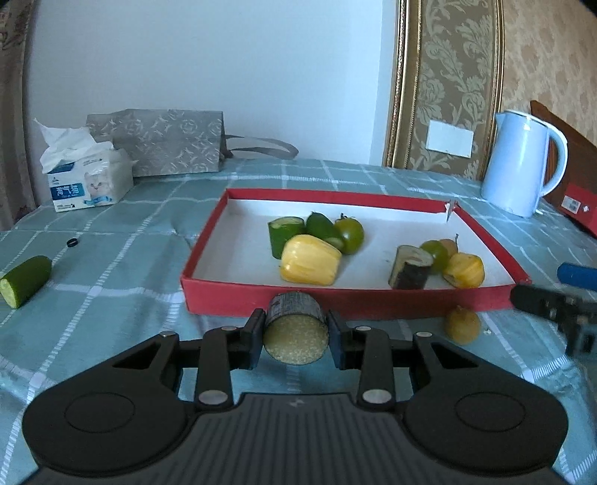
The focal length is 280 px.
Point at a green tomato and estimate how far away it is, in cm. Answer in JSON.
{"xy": [351, 230], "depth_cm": 26.7}
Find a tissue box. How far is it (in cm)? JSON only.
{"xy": [100, 179], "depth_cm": 33.7}
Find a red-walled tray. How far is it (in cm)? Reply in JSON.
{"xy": [247, 275], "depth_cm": 24.2}
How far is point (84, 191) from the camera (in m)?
0.34
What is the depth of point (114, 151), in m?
0.35
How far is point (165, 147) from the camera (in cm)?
45.5
